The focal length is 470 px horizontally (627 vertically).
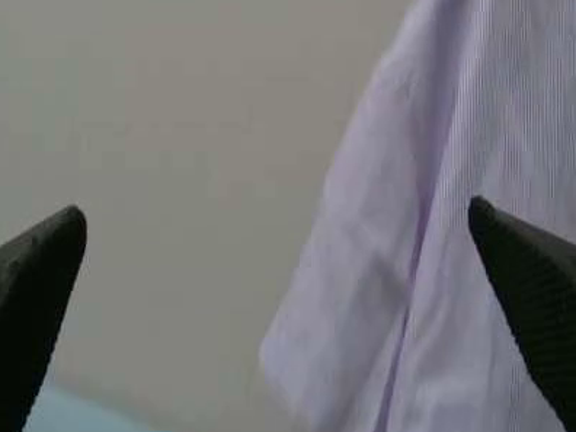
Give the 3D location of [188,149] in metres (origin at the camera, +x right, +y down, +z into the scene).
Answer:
(-0.151, -0.076, 0.705)

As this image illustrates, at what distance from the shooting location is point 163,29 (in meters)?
0.694

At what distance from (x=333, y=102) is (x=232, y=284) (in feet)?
0.830

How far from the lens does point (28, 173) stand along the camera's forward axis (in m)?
0.701

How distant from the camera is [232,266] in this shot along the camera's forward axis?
28.13 inches

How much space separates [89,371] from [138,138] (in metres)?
0.287

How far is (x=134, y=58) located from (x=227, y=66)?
0.465 feet

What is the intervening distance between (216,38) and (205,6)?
0.038 meters

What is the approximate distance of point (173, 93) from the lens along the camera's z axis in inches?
27.56

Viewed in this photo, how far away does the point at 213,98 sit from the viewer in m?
0.702

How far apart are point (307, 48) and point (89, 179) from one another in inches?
14.27

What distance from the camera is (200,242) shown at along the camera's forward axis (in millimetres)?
712

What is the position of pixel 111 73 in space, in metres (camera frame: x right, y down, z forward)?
(-0.269, -0.163, 0.696)

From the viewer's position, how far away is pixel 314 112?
70.7 cm

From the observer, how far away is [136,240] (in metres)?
0.710

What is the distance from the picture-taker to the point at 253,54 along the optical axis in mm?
700

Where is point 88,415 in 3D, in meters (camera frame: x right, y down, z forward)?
(-0.294, 0.220, 0.664)

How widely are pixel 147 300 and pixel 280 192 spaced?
9.41 inches
